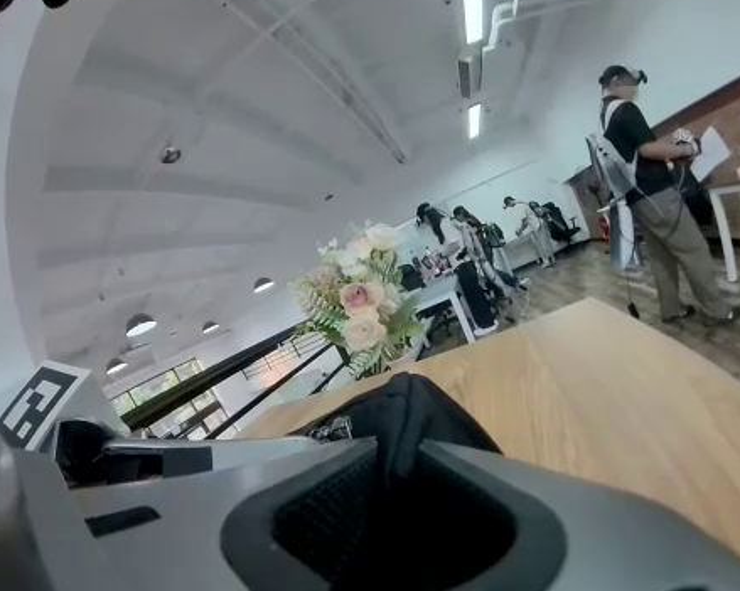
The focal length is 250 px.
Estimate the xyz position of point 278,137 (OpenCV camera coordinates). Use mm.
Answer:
(-1331, -2279, 3321)

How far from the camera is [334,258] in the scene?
0.28 metres

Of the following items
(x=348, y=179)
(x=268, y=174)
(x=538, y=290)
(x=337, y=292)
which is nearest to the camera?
(x=337, y=292)

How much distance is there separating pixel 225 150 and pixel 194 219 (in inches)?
58.81

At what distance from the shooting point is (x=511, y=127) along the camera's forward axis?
439.9 centimetres

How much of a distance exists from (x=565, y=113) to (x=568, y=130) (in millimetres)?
295

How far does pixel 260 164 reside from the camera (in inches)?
145.51

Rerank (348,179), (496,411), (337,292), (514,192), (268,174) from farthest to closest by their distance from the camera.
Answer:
(348,179), (514,192), (268,174), (496,411), (337,292)

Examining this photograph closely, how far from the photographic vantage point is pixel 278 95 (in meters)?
2.58

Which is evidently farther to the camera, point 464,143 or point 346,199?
point 346,199

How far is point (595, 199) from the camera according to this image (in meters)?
3.14

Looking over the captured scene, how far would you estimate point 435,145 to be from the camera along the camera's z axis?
511.9 cm

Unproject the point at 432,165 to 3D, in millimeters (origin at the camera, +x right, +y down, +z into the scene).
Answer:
(1330, -2903, 5254)

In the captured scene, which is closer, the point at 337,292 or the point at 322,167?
the point at 337,292

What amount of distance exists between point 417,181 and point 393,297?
5.85 meters

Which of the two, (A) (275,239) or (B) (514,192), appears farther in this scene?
(A) (275,239)

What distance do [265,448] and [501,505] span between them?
97 mm

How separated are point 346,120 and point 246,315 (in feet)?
15.42

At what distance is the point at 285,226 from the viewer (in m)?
5.94

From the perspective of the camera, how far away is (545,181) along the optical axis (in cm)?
437.4

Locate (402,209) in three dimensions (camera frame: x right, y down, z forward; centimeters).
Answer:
(70.7, -197.1, 565.6)

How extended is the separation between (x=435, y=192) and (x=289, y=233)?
11.474 ft

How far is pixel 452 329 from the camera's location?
3.38 meters
